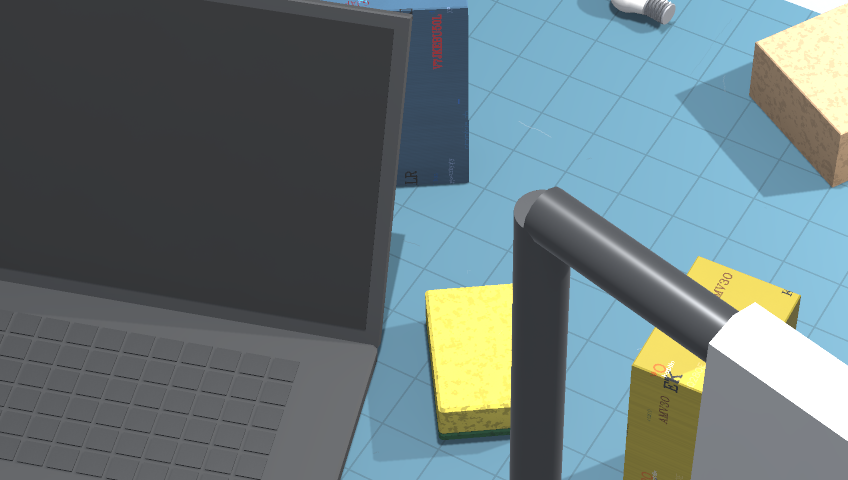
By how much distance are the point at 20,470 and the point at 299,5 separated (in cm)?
33.0

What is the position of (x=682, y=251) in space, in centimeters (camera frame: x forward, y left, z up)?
(164.1, -17.0, -0.8)

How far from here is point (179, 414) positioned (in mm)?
1546

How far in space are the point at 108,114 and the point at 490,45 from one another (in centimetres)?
32.5

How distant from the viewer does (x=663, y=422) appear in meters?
1.391

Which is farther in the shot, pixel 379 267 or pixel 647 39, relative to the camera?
pixel 647 39

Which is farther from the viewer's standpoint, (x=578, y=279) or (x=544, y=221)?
(x=578, y=279)

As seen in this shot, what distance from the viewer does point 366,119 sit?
1528 mm

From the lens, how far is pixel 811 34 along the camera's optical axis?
1.695 m

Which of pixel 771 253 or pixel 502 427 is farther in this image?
pixel 771 253

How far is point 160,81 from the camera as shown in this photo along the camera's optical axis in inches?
60.96

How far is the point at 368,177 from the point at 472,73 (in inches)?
9.20

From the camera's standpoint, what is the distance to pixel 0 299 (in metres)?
1.609

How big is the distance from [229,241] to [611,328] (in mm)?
250

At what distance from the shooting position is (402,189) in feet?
5.513

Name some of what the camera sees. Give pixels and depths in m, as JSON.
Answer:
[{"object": "sponge", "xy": [471, 359], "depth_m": 1.546}]

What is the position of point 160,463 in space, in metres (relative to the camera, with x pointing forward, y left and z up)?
(1.522, 0.161, -0.136)

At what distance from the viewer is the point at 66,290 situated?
161.1 cm
